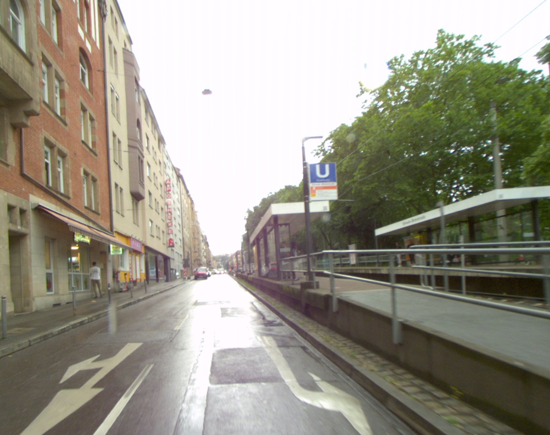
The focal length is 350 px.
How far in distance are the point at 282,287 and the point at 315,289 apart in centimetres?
324

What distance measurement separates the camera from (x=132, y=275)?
23688 millimetres

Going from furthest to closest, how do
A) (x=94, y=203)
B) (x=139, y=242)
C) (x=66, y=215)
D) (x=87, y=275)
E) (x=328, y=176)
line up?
(x=139, y=242) → (x=94, y=203) → (x=87, y=275) → (x=66, y=215) → (x=328, y=176)

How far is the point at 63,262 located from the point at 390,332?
13.6 metres

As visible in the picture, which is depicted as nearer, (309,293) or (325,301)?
(325,301)

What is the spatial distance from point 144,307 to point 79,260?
7370 millimetres

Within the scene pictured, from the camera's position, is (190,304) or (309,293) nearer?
(309,293)

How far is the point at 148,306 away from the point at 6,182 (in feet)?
24.3

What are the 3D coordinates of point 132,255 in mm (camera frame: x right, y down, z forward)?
(-10681, 2733, 24283)

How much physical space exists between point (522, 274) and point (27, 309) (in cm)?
1751

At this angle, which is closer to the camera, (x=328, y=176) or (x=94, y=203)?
(x=328, y=176)

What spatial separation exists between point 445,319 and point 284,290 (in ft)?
23.4

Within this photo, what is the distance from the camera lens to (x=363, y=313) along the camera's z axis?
543 centimetres

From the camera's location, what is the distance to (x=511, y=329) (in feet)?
14.2

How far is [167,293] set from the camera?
22.6 metres

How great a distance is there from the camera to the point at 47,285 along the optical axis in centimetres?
1235

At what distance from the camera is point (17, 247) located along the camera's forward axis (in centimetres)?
1088

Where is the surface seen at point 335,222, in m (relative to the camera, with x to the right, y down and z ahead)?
(6.45, 0.83, 40.89)

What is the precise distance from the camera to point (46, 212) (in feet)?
39.6

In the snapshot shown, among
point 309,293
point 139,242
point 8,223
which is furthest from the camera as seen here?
point 139,242

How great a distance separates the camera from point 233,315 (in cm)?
1130

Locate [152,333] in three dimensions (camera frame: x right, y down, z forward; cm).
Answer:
(-325, 302, 838)

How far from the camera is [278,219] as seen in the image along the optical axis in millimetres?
15053
